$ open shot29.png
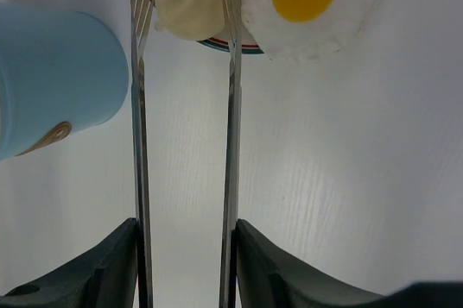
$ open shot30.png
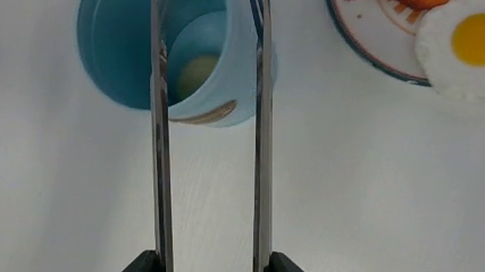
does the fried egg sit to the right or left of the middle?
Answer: right
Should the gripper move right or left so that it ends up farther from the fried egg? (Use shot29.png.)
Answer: left
